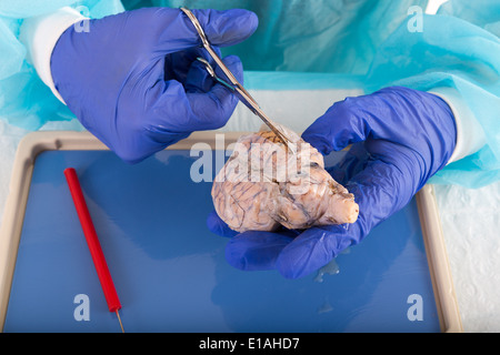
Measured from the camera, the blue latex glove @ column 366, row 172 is 0.50 m away.
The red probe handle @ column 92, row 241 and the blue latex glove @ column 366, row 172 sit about 0.20 m from each other.
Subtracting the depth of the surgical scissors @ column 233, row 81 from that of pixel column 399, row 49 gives 0.09 m.
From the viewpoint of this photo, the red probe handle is 0.52 m away.
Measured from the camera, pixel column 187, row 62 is 0.54 m away.
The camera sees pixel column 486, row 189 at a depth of 0.57 m.
